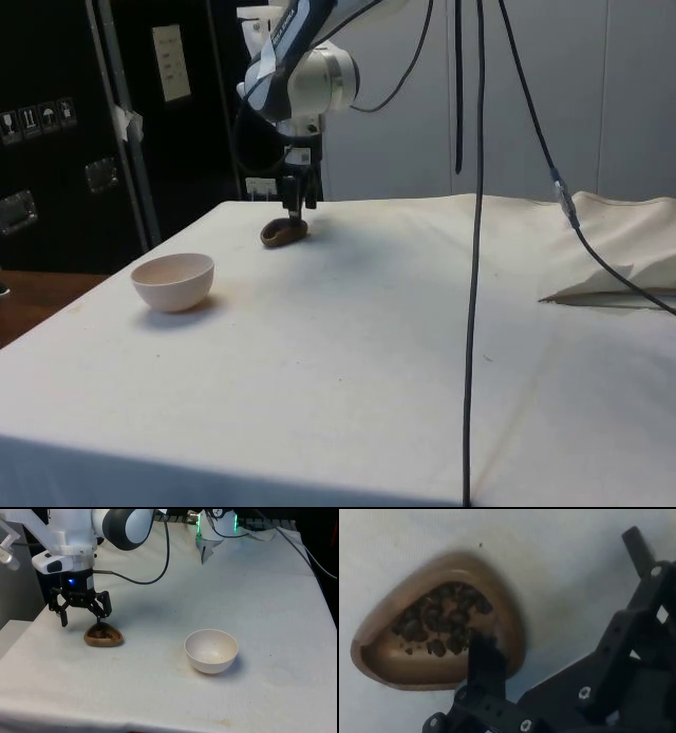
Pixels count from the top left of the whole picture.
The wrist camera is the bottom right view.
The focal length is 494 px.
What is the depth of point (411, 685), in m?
0.288
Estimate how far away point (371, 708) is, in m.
0.313
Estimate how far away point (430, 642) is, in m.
0.280
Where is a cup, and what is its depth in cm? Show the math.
Location: (388, 657)
Opposite edges: (352, 644), (517, 605)
Size in pixels = √((517 − 352)² + (644 − 605)²) = 170 px
Real size ≈ 9.3 cm
Distance from the camera = focal length × real size / size in pixels = 494 × 9.3 / 170 = 27.0 cm
